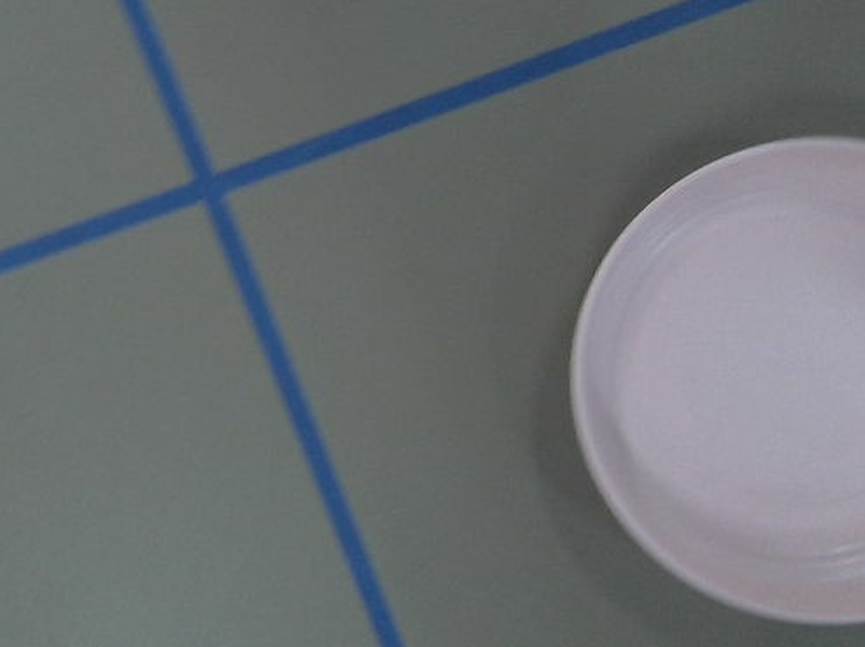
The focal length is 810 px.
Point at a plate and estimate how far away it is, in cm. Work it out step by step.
Position in the image: (734, 344)
Endpoints: (734, 155), (734, 605)
Apparent size = 605 - 155 = 450 px
True size ~ 18.1 cm
Distance = focal length * true size / apparent size = 810 * 18.1 / 450 = 32.6 cm
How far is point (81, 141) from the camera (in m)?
0.365
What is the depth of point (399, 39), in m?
0.354
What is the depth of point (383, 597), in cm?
36.4
